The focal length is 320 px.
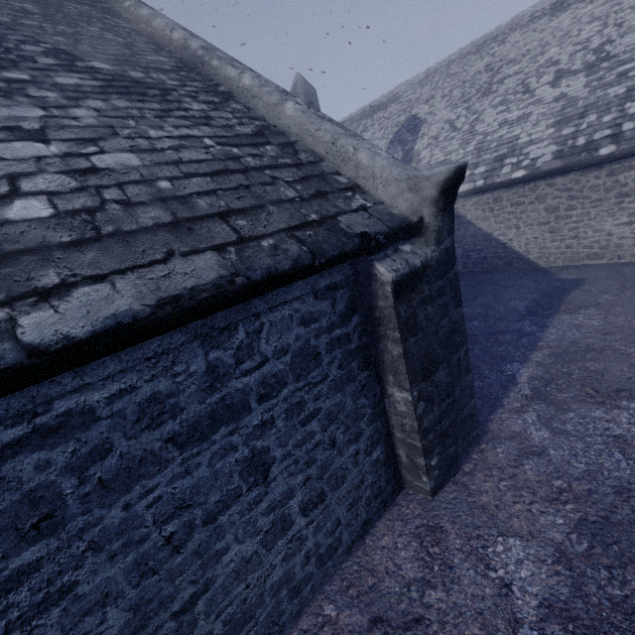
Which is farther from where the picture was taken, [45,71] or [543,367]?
[543,367]

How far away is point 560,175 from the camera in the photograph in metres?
9.13

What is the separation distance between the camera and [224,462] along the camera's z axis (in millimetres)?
2211

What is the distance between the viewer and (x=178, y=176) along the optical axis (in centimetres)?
263

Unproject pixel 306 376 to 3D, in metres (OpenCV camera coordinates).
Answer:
(-0.10, 0.49, 2.65)

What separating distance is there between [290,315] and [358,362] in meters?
0.94

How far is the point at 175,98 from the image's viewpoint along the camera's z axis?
11.9 feet

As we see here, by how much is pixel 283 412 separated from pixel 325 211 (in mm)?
1786

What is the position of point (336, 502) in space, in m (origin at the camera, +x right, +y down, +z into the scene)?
(0.18, 1.73, 2.96)

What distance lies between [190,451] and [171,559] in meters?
0.67

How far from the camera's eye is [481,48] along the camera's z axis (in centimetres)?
1413

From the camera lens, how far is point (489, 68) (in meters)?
13.0

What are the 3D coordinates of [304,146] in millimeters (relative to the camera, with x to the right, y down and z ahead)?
(-155, -1987, 3686)

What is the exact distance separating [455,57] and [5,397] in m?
20.3

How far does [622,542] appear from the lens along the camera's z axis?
2.64 metres

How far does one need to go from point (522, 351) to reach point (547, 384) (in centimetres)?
113

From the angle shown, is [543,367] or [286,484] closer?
[286,484]

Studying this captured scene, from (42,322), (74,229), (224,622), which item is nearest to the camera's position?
(42,322)

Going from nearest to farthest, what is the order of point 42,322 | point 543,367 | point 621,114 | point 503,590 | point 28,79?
point 42,322 → point 503,590 → point 28,79 → point 543,367 → point 621,114

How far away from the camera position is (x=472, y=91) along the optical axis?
1307 cm

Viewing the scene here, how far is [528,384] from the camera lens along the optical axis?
16.0 feet

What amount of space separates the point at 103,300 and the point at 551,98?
13919 mm

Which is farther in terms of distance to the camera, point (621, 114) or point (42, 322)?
point (621, 114)
